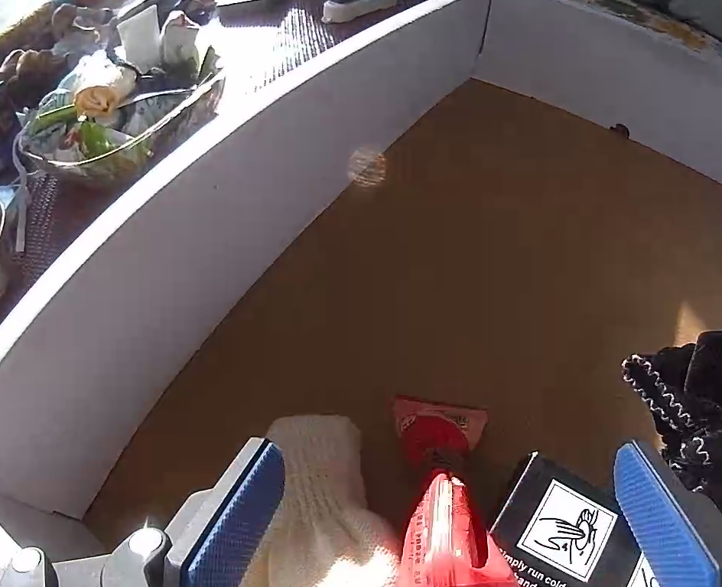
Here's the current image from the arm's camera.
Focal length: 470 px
which is deeper the black frilled cloth seen at (x=709, y=407) or the point at (x=659, y=120)
Answer in a sentence.
I'd go with the point at (x=659, y=120).
What's the length of the vector from the point at (x=209, y=265) to the point at (x=610, y=113) in centimeters? No need to be exact. Tell me briefly.
Estimated: 34 cm.
Estimate the distance that separates the white-walled box seen at (x=274, y=154) and the point at (x=391, y=484). (Unit: centimeters) No need to be exact. Tell me briefly.
Approximately 16 cm.
